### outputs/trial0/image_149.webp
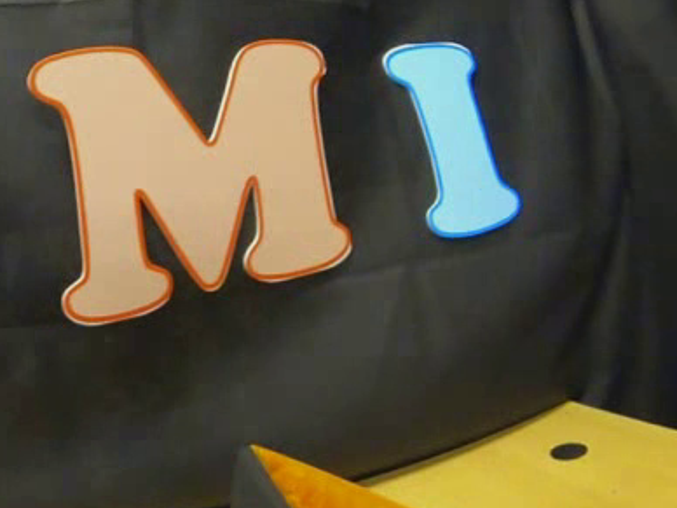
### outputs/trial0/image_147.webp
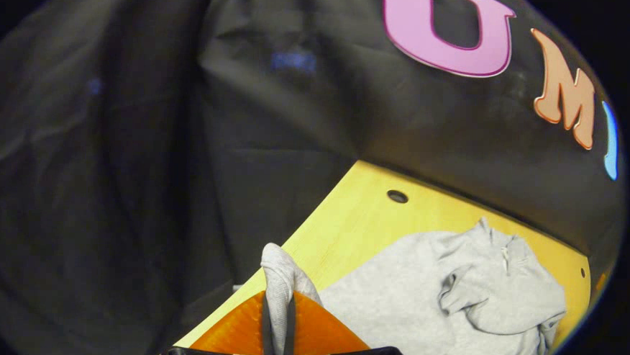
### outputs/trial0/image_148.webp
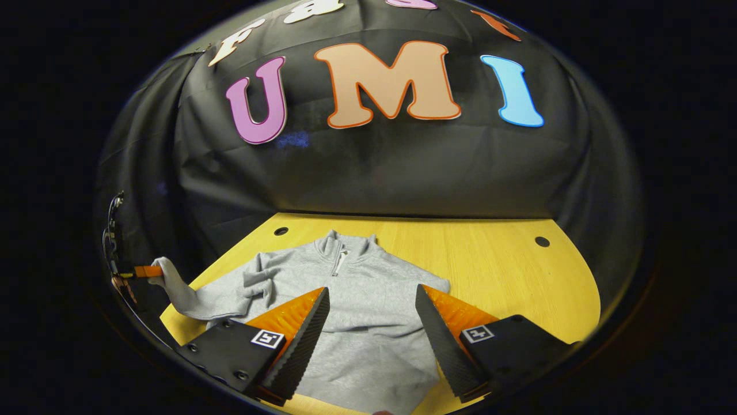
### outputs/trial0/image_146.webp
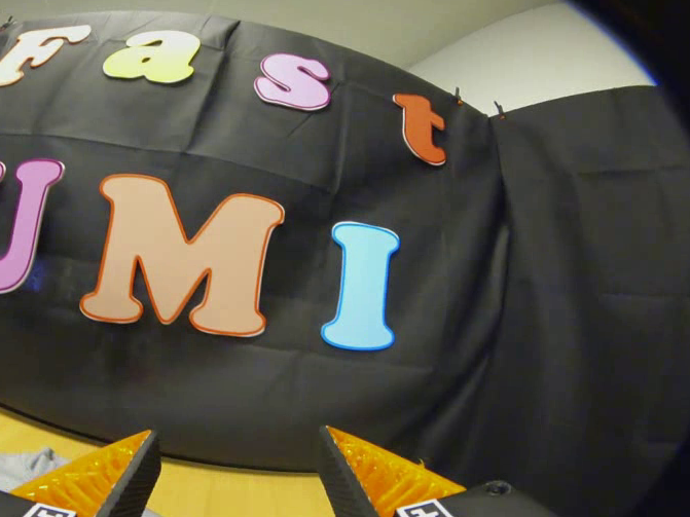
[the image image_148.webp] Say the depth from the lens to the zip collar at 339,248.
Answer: 48 centimeters
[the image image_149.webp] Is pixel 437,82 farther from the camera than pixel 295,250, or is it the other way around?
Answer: pixel 437,82
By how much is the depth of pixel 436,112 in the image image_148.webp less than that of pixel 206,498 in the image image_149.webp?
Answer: 21 centimeters
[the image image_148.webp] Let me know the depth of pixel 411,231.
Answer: 53 centimeters
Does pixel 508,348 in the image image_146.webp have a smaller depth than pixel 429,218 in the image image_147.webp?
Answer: no
